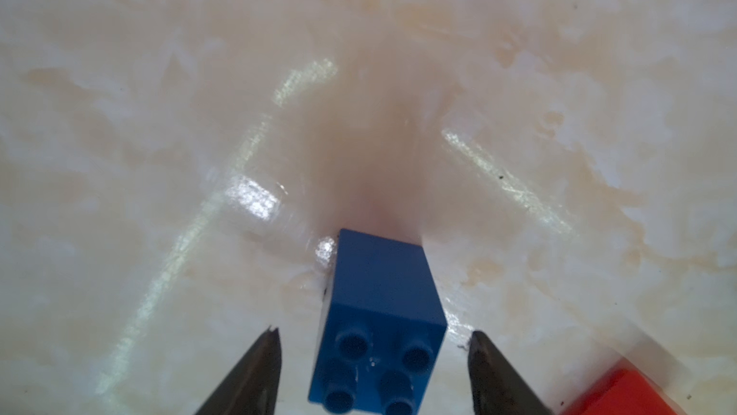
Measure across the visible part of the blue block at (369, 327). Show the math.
Physical size ≈ 3.0 cm
Endpoints: (323, 317), (440, 344)
Size in the image = √((440 − 323)² + (344 − 317)²) = 120 px
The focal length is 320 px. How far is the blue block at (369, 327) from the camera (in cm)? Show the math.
Depth = focal length × physical size ÷ size in the image = 320 × 3.0 ÷ 120 = 8.0 cm
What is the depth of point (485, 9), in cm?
9.9
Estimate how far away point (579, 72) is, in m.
0.105
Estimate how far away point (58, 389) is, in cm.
13.1
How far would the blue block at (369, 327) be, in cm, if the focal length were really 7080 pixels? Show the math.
Depth = focal length × physical size ÷ size in the image = 7080 × 3.0 ÷ 120 = 177.0 cm
